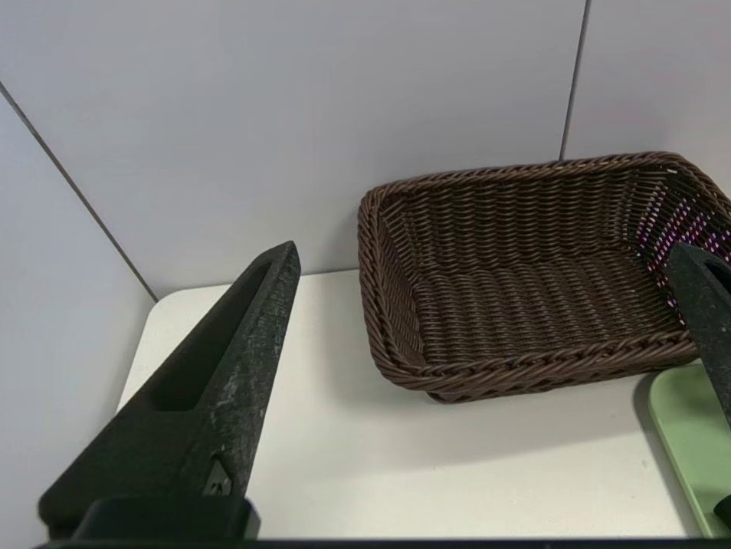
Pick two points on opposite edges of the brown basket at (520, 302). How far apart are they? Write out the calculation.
Actual span ≈ 18.7 cm
Edge pixels: (561, 162), (590, 381)
Apparent span = sqrt((590 - 561)^2 + (381 - 162)^2) = 221 px
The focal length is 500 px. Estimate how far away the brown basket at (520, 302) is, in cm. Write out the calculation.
Distance = focal length * actual span / apparent span = 500 * 18.7 / 221 = 42.3 cm
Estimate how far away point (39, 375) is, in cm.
33.9
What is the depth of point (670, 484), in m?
0.350
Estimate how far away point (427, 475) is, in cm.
36.2
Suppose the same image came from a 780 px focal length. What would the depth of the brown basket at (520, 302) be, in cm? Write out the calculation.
Distance = focal length * actual span / apparent span = 780 * 18.7 / 221 = 66.0 cm
